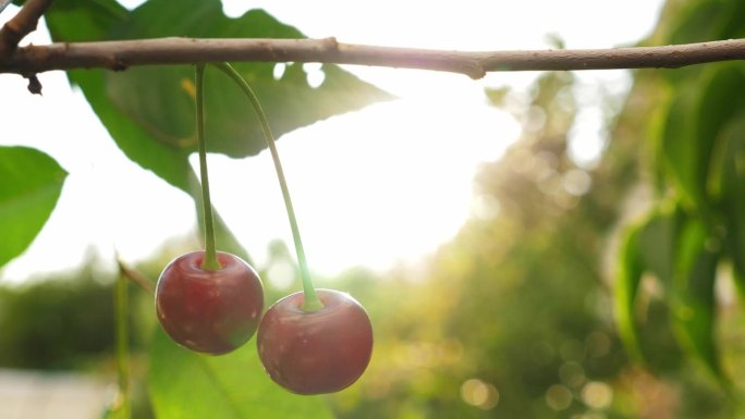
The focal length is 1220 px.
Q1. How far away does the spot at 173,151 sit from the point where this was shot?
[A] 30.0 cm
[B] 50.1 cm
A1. A

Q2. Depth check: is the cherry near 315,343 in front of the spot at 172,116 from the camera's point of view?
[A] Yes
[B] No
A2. A

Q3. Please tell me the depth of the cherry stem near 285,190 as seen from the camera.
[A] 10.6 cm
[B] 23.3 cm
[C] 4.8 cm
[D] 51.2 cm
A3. B

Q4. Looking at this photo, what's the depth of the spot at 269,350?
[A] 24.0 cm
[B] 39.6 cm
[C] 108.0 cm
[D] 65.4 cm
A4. A

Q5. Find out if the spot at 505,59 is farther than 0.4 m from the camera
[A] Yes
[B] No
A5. B

